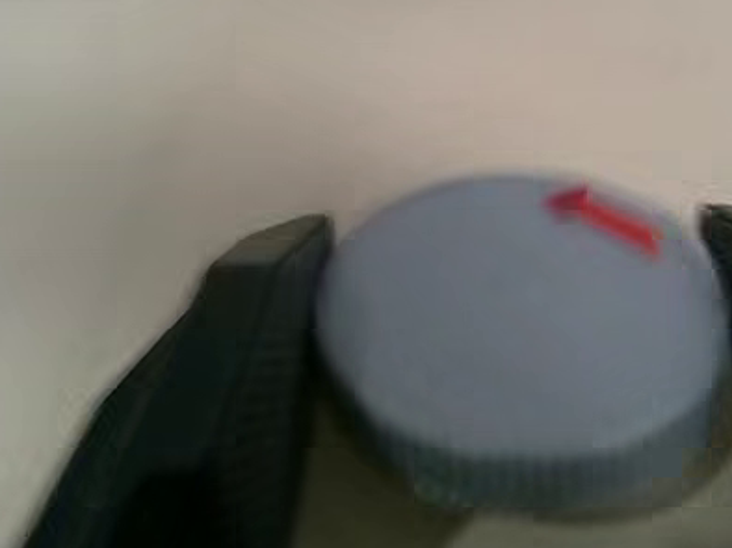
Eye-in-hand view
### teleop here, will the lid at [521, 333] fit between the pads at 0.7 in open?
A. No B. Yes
A

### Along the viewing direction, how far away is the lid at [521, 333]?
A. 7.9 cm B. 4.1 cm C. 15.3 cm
A

